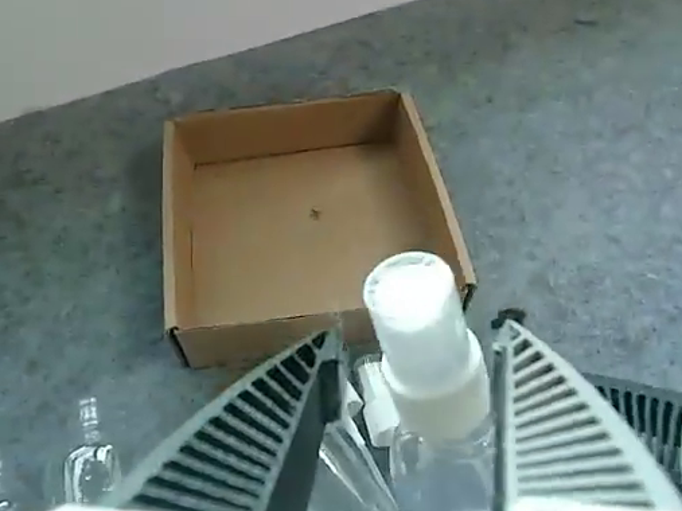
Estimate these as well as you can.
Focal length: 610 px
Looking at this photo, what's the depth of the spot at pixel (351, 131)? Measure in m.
It's 0.403 metres away.
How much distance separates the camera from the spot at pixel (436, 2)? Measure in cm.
Depth: 54.0 centimetres.
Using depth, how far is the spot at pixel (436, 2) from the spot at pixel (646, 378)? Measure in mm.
It's about 374 millimetres.
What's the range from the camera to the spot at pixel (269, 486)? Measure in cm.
9.0 centimetres.
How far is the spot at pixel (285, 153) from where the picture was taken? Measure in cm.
Looks like 41.1 centimetres.
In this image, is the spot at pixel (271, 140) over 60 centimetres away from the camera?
No.
